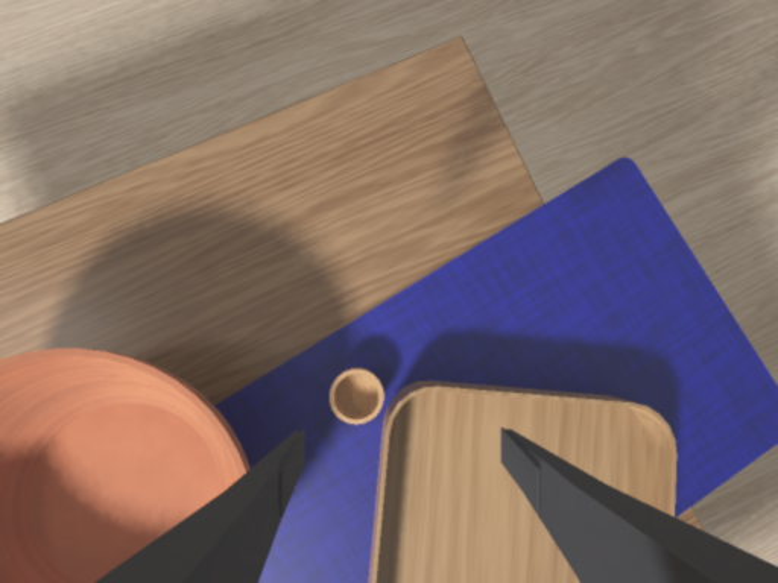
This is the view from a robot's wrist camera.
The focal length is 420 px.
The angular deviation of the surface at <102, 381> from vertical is 37°.
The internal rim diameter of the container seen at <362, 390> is 2.5 cm.
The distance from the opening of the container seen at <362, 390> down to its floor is 1.2 cm.
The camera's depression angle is 84°.
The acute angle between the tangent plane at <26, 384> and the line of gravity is 28°.
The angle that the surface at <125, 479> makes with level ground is 0°.
